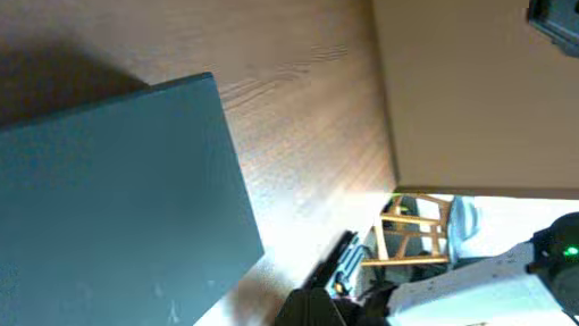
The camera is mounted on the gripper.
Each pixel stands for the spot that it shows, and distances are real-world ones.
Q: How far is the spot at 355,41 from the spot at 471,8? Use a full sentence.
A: The vector from the spot at 355,41 to the spot at 471,8 has a length of 9.6 in.
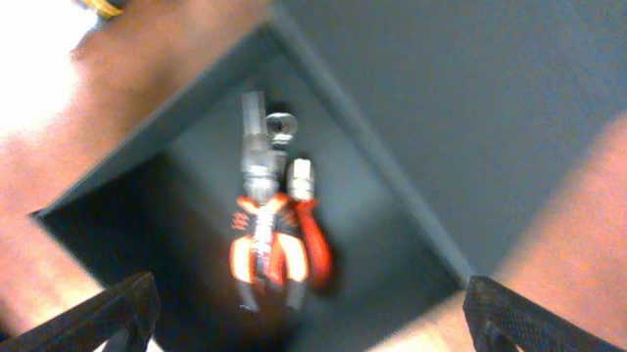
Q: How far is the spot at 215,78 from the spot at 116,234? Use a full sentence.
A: The vector from the spot at 215,78 to the spot at 116,234 has a length of 5.3 in.
